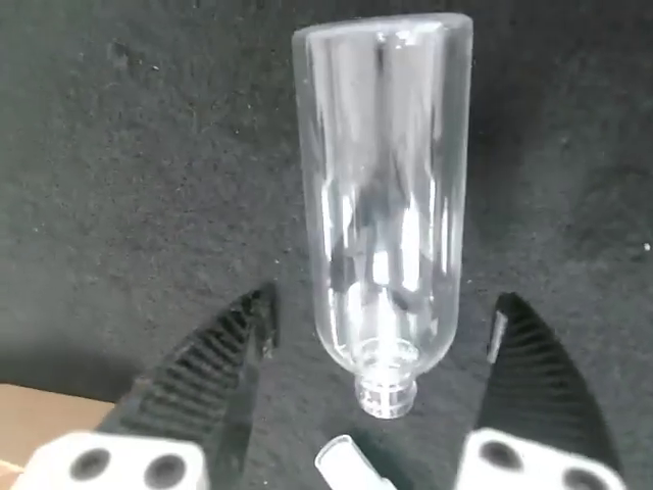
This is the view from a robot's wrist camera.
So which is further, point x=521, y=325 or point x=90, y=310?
point x=90, y=310
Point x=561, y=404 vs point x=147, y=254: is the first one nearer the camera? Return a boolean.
true
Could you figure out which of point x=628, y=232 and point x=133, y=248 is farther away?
point x=133, y=248
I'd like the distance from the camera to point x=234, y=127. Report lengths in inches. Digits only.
6.2
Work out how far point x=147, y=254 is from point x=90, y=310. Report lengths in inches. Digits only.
2.4
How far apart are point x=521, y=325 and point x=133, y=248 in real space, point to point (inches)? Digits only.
6.2
